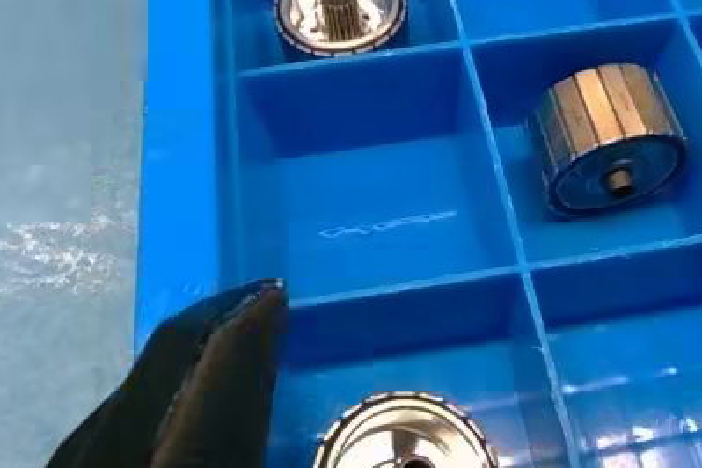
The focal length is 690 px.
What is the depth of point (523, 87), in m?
0.169
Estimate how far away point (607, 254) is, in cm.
13.2
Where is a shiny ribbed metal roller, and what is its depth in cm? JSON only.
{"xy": [607, 136], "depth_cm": 14.8}
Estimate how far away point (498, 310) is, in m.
0.140
